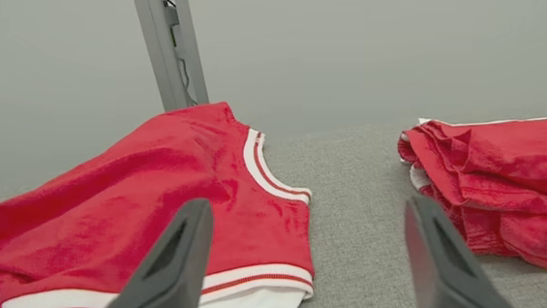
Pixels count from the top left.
Depth to the spot at (318,265), please. (in mm) Tell me briefly.
270 millimetres from the camera.
Camera distance of the spot at (67,32) in mm? Tell me briefly.
654 millimetres from the camera.
The spot at (67,32) and the spot at (194,1): distance in mm? Tell me briefly.
Roughly 175 millimetres in a straight line.
nearer the camera? the spot at (275,299) or the spot at (194,1)
Tell me briefly.
The spot at (275,299) sits closer.
Next, the distance between the spot at (318,265) and the spot at (503,250). (in mm) Tell me briefly.
It comes to 99 millimetres.
